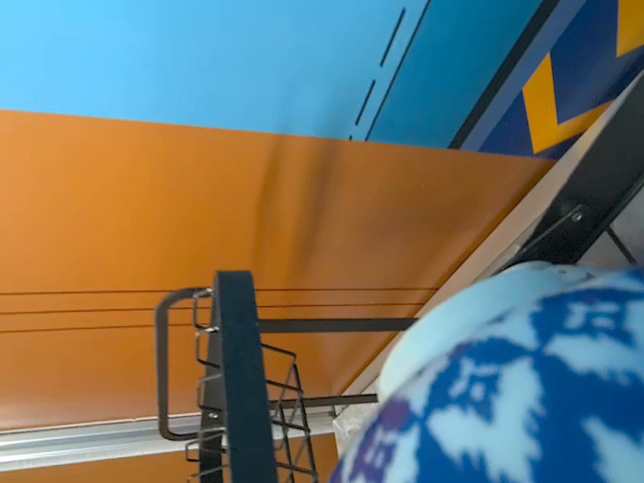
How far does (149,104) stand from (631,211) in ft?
0.913

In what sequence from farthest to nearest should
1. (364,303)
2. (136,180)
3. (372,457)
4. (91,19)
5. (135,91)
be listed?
1. (364,303)
2. (136,180)
3. (135,91)
4. (91,19)
5. (372,457)

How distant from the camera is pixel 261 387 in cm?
19.8

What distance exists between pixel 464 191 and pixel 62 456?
69.6 centimetres

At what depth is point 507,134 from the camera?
13.98 inches

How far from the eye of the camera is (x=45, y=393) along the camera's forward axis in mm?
608

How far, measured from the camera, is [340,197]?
0.384m

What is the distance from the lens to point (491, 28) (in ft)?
0.919

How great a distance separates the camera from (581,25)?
0.941ft

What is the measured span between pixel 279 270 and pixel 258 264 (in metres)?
0.025

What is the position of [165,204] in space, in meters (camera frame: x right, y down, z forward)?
(-0.114, -0.025, 0.356)

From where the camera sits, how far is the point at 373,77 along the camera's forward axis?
0.967 feet

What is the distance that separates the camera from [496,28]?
0.281 meters

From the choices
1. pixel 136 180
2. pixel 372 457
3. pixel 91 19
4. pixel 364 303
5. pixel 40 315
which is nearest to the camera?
pixel 372 457

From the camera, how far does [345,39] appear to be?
271 millimetres

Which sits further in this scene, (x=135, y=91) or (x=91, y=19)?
(x=135, y=91)

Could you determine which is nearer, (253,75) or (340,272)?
(253,75)

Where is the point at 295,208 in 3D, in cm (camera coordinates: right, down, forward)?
(-2.1, -2.4, 38.6)

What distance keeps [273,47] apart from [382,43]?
61 mm

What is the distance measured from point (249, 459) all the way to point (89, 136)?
212 mm

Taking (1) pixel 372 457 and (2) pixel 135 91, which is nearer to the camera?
(1) pixel 372 457

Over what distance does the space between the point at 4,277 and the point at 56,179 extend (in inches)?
5.23

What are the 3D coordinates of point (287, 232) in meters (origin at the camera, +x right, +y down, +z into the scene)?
(-0.030, -0.006, 0.411)
